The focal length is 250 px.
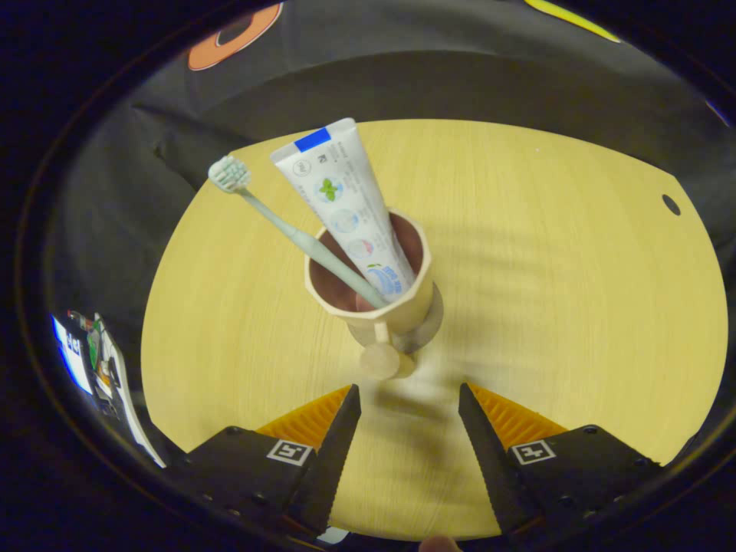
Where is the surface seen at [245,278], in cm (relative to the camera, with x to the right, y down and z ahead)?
(-16.4, 0.3, 29.7)

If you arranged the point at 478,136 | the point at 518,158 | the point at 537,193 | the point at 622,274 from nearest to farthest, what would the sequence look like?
1. the point at 622,274
2. the point at 537,193
3. the point at 518,158
4. the point at 478,136

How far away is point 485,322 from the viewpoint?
0.669 ft

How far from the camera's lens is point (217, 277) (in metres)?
0.315

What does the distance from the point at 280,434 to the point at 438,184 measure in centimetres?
31.5

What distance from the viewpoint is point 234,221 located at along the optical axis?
0.353 m

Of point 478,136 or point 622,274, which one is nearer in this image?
point 622,274

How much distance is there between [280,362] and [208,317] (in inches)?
5.91

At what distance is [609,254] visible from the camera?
0.185 m

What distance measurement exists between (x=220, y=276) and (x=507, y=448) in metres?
0.378

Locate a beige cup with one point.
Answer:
(405, 305)

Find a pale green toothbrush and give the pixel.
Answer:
(280,222)

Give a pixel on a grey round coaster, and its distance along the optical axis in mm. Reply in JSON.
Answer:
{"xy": [432, 318], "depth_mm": 214}

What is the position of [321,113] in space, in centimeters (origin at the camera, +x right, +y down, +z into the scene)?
(-10.9, -35.4, 36.9)

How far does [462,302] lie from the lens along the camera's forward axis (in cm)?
21.7

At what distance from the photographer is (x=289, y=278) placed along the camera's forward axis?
0.277 meters

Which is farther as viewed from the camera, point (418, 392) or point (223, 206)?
point (223, 206)

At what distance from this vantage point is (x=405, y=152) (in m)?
0.320

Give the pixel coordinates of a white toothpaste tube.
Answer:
[342,201]

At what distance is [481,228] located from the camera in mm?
242

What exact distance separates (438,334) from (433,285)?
0.054m
